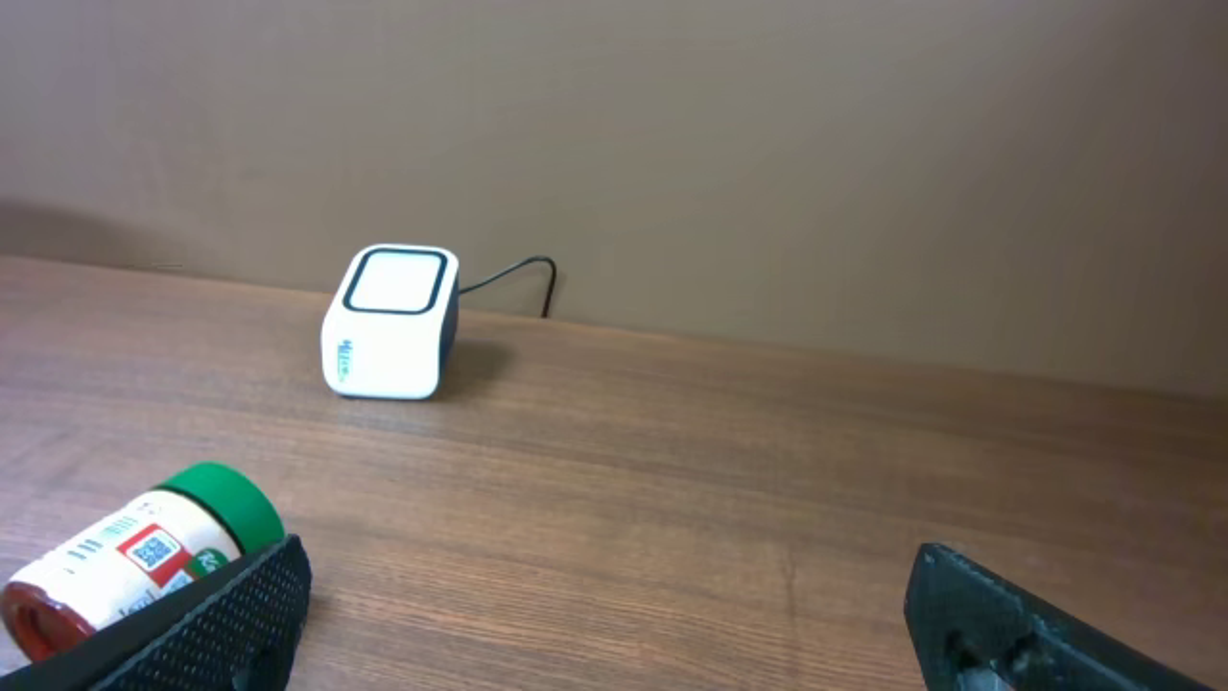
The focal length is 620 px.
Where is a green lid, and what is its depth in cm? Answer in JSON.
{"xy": [212, 482], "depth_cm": 28.7}
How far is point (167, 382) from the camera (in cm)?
48.3
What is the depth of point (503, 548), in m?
0.353
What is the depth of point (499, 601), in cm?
31.8
